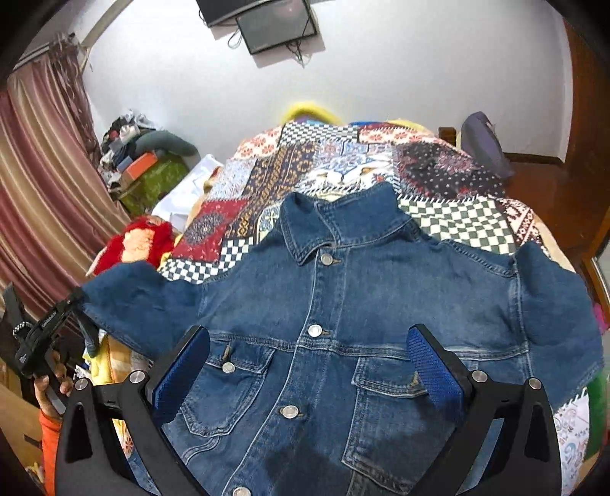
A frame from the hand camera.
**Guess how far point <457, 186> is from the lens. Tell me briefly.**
Its depth is about 37cm.

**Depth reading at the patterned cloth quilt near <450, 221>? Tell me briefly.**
Somewhere near 32cm.

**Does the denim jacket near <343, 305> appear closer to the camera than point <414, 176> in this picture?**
Yes.

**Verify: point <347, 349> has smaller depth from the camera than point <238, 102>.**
Yes.

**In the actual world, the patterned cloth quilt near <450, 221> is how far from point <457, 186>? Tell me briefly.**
Around 11cm, point to point.

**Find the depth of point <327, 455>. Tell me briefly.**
Estimated at 15cm.

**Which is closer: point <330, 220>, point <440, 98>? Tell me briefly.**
I'd say point <330, 220>.

